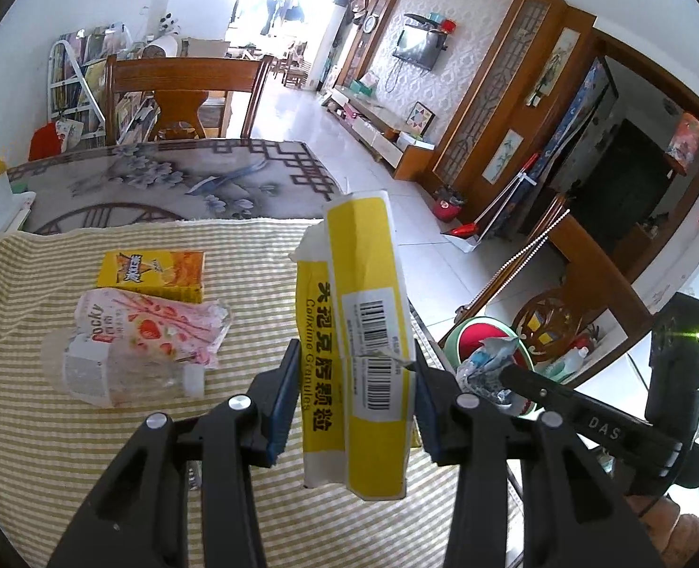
**Estimate how far from the lens the flattened yellow-and-white box near (357, 355) is.
Options: 1.5 in | 2.4 in | 3.8 in**
3.8 in

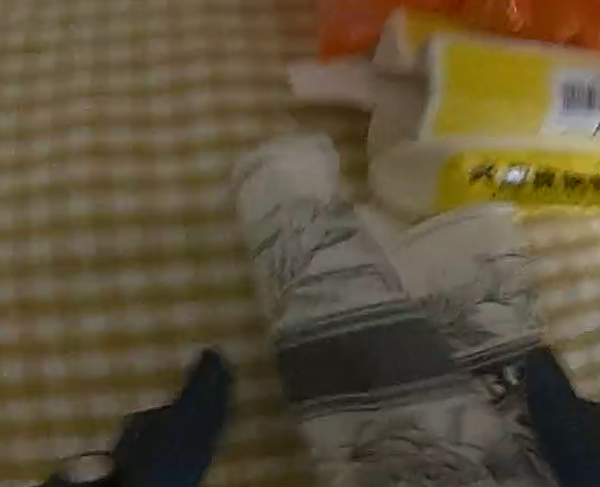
**Estimate how far from the lens the yellow box near (554, 102) is.
Options: 4.5 in | 9.0 in**
4.5 in

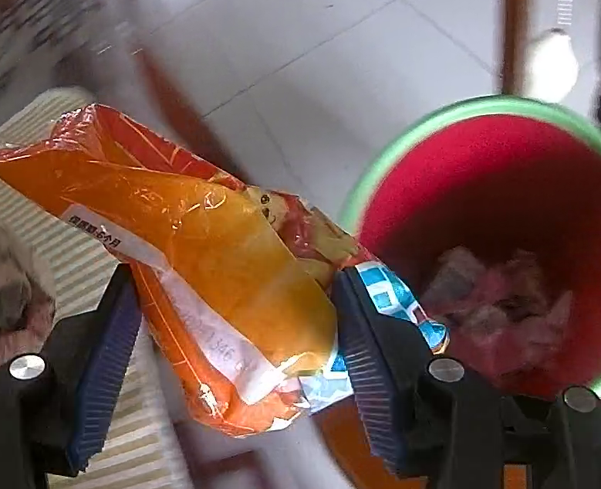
**Estimate how far from the lens the orange plastic snack bag near (204, 244) is.
Options: 4.3 in | 6.8 in**
4.3 in

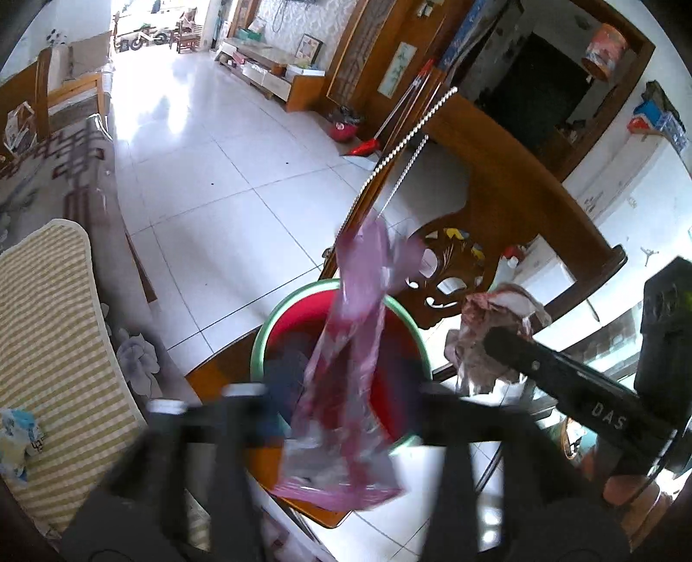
**Estimate how far from the lens point (234, 101) is.
Options: 226.5 in | 130.2 in | 74.9 in**
74.9 in

